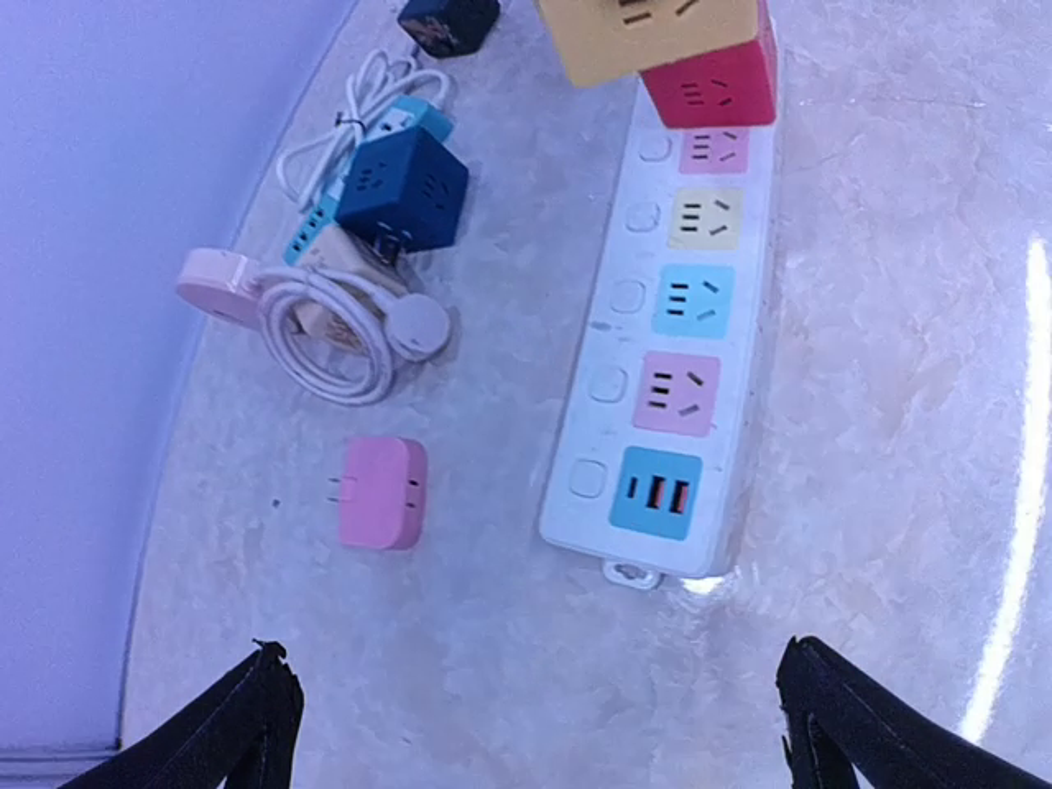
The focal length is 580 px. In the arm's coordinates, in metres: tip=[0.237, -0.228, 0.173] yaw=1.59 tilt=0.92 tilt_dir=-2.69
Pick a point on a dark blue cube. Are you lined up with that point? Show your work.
Dark blue cube: at (403, 184)
Going straight down, the gripper lands at: (721, 622)
Gap right in the picture ≈ -0.135 m
Gap up in the picture ≈ 0.243 m
Picture right, in the arm's axes = (cos(yaw), sin(yaw)) = (cos(1.59), sin(1.59)) = (-0.019, 1.000)
Picture up, in the arm's axes = (-sin(yaw), cos(yaw)) = (-1.000, -0.019)
Move = gap right · picture right + gap up · picture up = -0.135 · (-0.019, 1.000) + 0.243 · (-1.000, -0.019) = (-0.240, -0.140) m
Goal = tip + move = (0.237, -0.228) + (-0.240, -0.140) = (-0.003, -0.368) m
Length of the move = √((-0.240)² + (-0.140)²) = 0.278 m
Lined up (within 0.02 m)? 0.278 ≥ 0.02, so no
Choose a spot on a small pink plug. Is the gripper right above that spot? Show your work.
Small pink plug: at (385, 490)
Going straight down, the gripper lands at: (721, 622)
Gap right in the picture ≈ -0.174 m
Gap up in the picture ≈ 0.076 m
Picture right, in the arm's axes = (cos(yaw), sin(yaw)) = (cos(1.59), sin(1.59)) = (-0.019, 1.000)
Picture up, in the arm's axes = (-sin(yaw), cos(yaw)) = (-1.000, -0.019)
Move = gap right · picture right + gap up · picture up = -0.174 · (-0.019, 1.000) + 0.076 · (-1.000, -0.019) = (-0.073, -0.175) m
Goal = tip + move = (0.237, -0.228) + (-0.073, -0.175) = (0.164, -0.403) m
Length of the move = √((-0.073)² + (-0.175)²) = 0.190 m
Lined up (within 0.02 m)? 0.190 ≥ 0.02, so no
